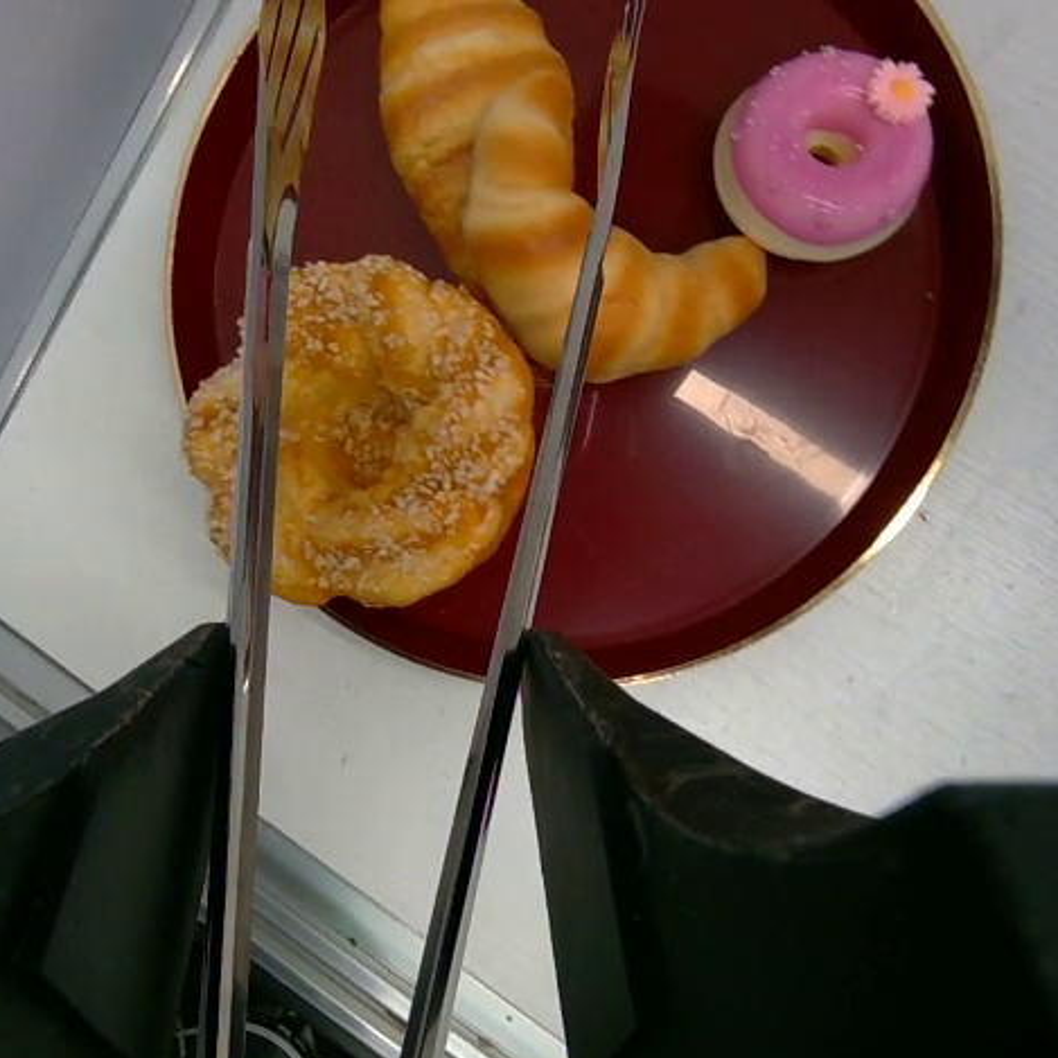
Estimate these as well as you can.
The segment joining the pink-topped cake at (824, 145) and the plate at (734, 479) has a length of 12 cm.
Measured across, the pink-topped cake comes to 7 cm.
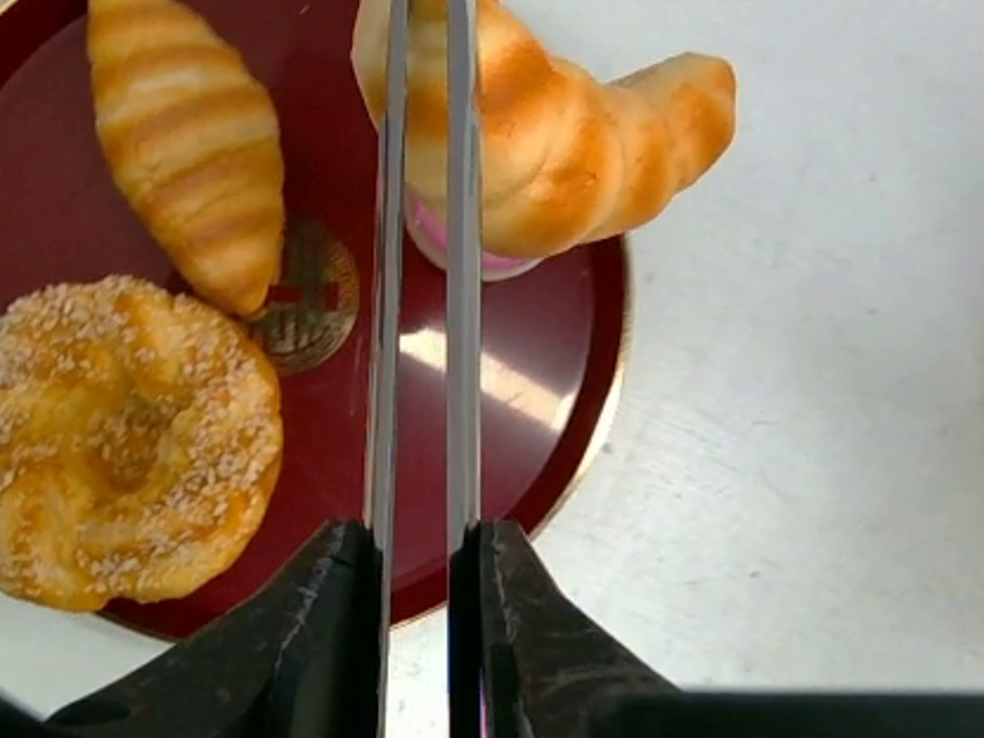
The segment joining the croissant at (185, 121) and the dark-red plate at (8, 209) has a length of 10 cm.
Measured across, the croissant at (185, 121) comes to 7 cm.
